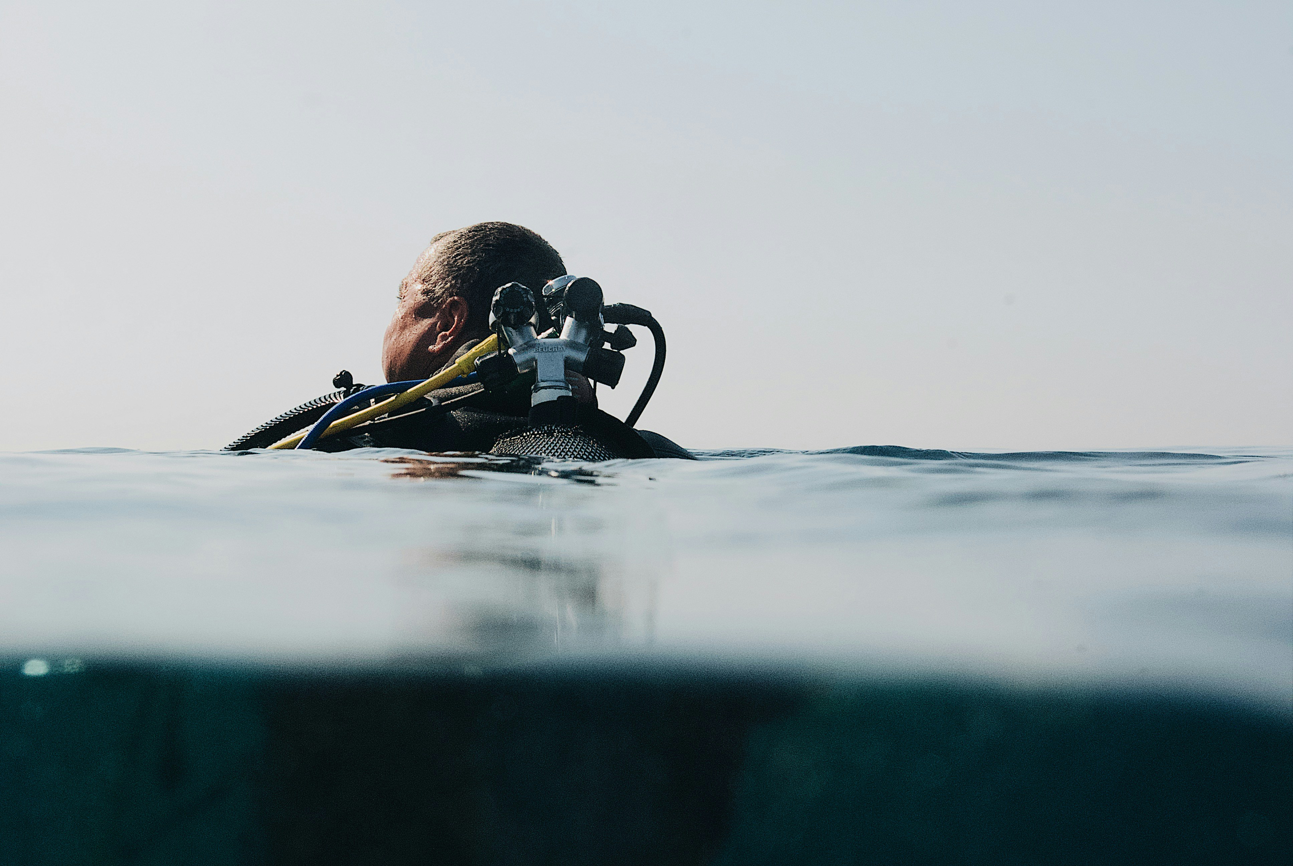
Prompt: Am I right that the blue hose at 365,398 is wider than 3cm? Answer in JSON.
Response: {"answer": false}

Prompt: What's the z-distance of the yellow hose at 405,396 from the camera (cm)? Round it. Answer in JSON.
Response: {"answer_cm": 125}

